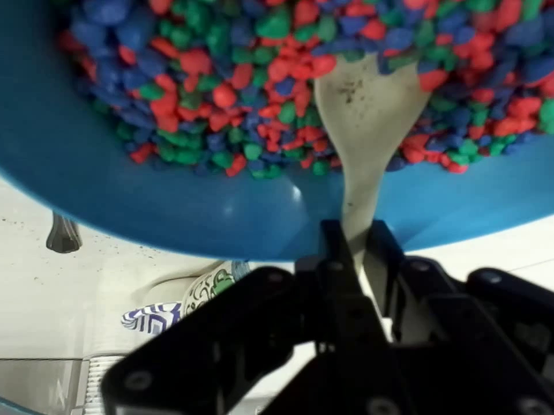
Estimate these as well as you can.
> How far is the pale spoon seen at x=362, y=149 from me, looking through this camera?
The pale spoon seen at x=362, y=149 sits about 0.132 m away.
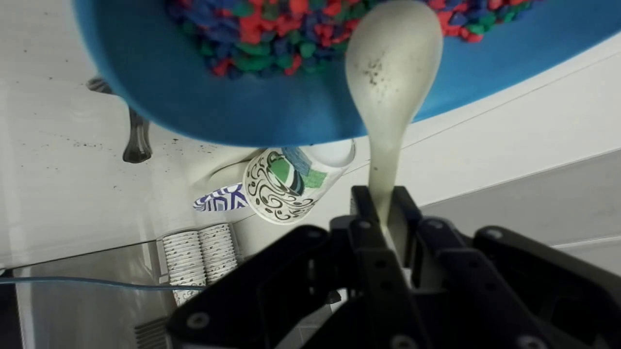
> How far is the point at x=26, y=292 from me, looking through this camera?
The point at x=26, y=292 sits about 0.763 m away.
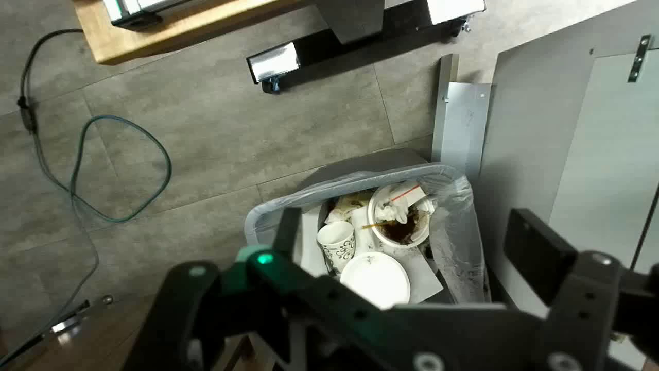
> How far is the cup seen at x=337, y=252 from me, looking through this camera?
The cup seen at x=337, y=252 sits about 0.882 m away.
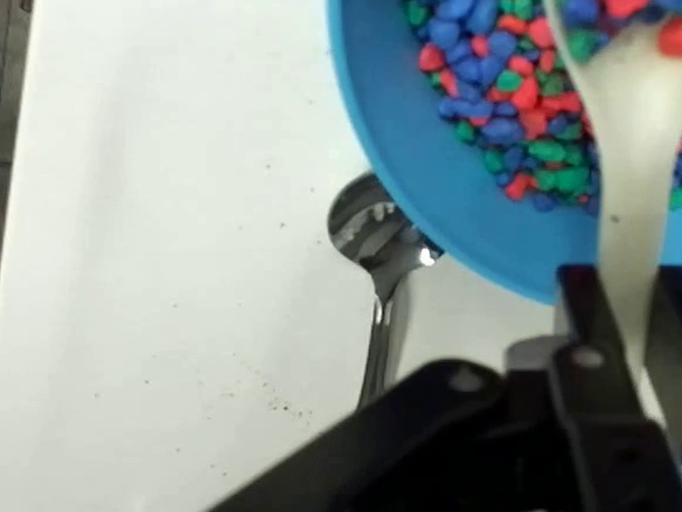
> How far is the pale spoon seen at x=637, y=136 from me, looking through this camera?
The pale spoon seen at x=637, y=136 sits about 0.146 m away.
